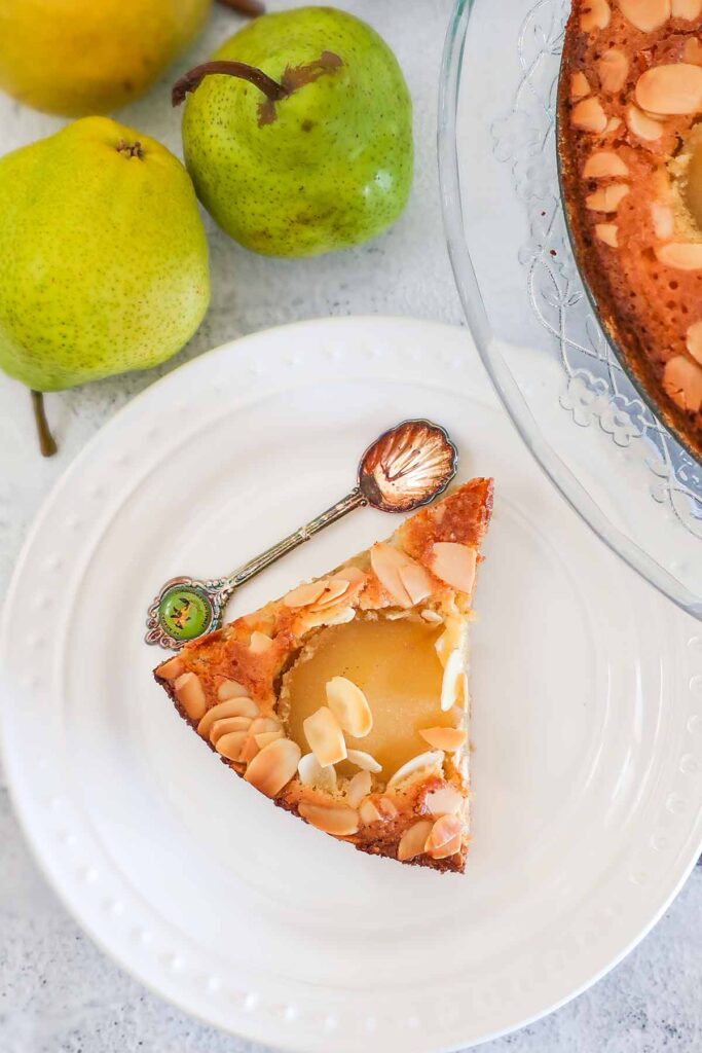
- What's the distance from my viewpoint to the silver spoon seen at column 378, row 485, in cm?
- About 46.4 cm from the camera.
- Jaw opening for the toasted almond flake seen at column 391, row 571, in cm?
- The toasted almond flake seen at column 391, row 571: about 1.1 cm.
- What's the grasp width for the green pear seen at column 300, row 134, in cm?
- 6.6 cm
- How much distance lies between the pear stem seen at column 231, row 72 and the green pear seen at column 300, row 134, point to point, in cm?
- It comes to 2.8 cm.
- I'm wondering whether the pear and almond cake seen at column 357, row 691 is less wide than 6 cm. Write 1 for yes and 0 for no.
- 0
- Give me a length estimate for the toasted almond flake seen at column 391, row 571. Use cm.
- I'd put the toasted almond flake seen at column 391, row 571 at 2.0 cm.
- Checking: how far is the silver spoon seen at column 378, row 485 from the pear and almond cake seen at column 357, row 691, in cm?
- Close to 6.9 cm.
